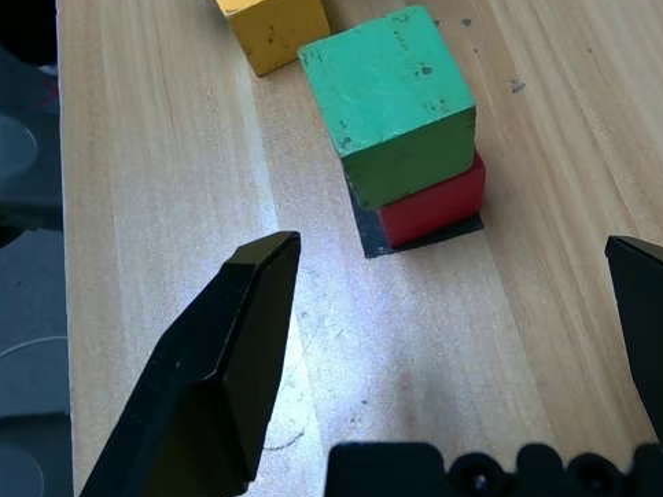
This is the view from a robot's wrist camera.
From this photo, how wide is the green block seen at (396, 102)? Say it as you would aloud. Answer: Four centimetres.
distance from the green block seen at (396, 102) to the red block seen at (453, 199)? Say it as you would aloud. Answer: Five centimetres.
